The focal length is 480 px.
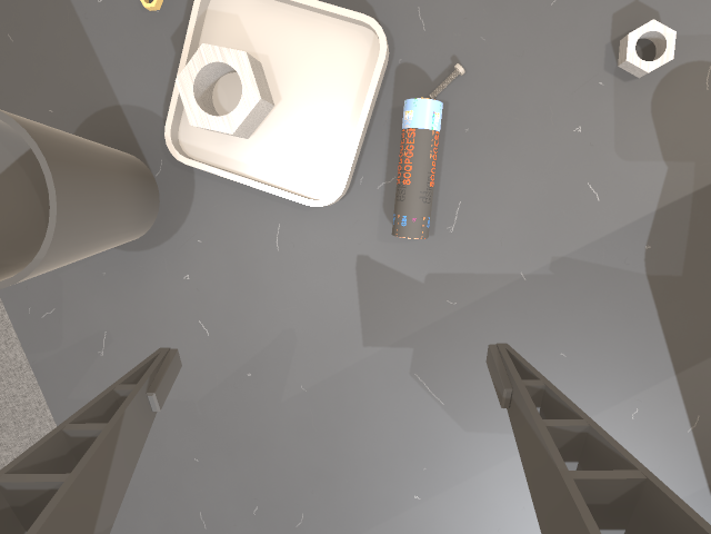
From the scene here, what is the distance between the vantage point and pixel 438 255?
249 mm

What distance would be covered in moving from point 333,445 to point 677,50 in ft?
0.85

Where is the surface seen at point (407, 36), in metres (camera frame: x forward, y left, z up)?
(0.235, -0.025, 0.113)

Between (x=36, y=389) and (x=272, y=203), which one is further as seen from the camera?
(x=36, y=389)

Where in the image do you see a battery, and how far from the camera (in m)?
(417,168), 0.226 m

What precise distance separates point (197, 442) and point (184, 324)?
0.07 meters

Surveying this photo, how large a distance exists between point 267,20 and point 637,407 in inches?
10.64

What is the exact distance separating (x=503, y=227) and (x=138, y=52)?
21.4cm

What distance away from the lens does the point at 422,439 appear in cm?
26.5

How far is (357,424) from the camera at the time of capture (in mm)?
270

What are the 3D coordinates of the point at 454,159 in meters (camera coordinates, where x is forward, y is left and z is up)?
(0.240, -0.050, 0.054)

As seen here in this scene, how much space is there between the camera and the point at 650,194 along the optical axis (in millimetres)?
228

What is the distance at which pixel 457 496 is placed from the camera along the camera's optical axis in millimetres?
266

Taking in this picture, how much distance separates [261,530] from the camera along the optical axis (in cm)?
29.0

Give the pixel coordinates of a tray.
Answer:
(307,90)

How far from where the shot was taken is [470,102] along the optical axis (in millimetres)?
235

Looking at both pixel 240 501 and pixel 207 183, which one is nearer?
pixel 207 183

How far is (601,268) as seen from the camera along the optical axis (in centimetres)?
23.7

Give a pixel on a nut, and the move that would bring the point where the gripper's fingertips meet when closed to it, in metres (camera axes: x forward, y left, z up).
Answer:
[204,82], offset (0.113, 0.069, 0.116)

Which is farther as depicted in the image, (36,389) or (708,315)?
(36,389)

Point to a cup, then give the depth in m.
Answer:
[81, 198], 0.197 m

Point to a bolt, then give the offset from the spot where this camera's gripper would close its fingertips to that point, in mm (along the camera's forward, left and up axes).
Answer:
(448, 80), offset (103, -51, 113)
